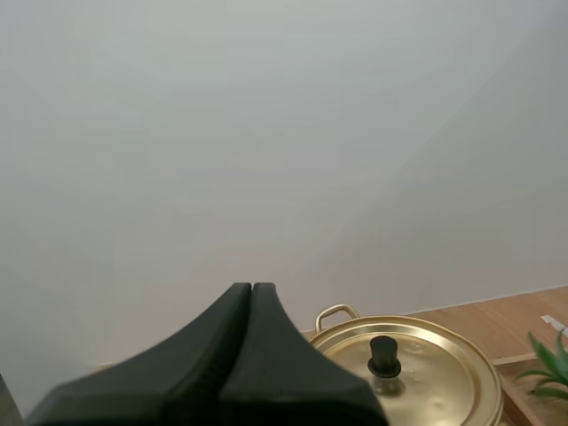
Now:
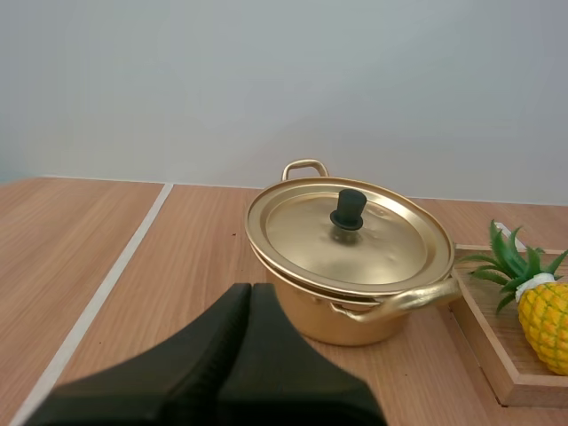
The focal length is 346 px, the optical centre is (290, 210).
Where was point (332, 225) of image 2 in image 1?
[372, 376]
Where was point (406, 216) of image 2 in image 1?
[442, 344]
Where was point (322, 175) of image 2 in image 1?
[353, 317]
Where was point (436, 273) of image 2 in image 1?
[488, 411]
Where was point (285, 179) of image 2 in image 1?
[319, 331]
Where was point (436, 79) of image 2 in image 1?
[430, 200]
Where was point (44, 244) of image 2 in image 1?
out of view
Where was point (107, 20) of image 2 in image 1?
[147, 226]
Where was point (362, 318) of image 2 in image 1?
out of view
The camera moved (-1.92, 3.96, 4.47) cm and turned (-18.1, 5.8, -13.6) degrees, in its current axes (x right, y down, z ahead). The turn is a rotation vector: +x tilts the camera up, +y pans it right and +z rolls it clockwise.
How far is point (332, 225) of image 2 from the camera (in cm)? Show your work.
Match in image 1: (372, 376)
Lens distortion: small
Without the rotation = (372, 376) rotated by (18.1, -5.8, 13.6) degrees = (305, 264)
Disparity in y = 264 - 225 = 39 px
Pixels from centre = 264 - 210 = 54 px
Depth = (focal length * move down - pixels from centre * move ahead) / disparity = (346 * 3.96 - 54 * 4.47) / 39 = (1370.16 - 241.38) / 39 = 1128.78 / 39 = 28.9 cm
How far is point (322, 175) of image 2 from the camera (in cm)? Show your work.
Match in image 1: (353, 317)
Lens distortion: small
Without the rotation = (353, 317) rotated by (18.1, -5.8, 13.6) degrees = (303, 212)
Disparity in y = 212 - 175 = 37 px
Pixels from centre = 212 - 210 = 2 px
Depth = (focal length * move down - pixels from centre * move ahead) / disparity = (346 * 3.96 - 2 * 4.47) / 37 = (1370.16 - 8.94) / 37 = 1361.22 / 37 = 36.8 cm
